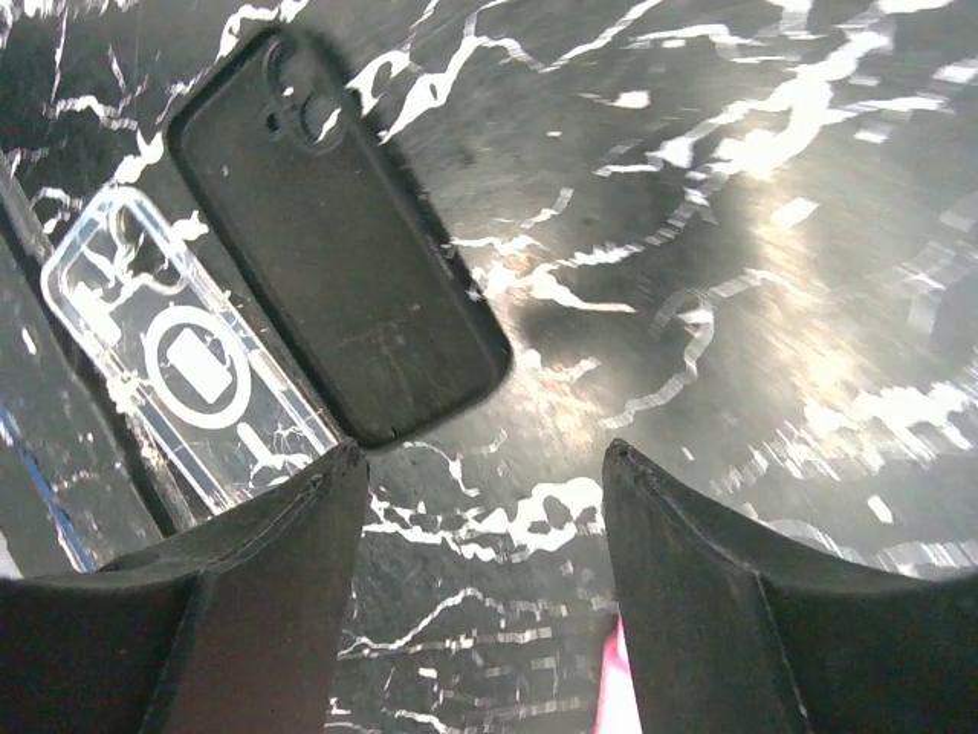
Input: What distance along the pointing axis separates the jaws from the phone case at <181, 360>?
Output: It's 3.7 in.
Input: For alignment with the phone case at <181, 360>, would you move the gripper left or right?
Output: From what I can see, left.
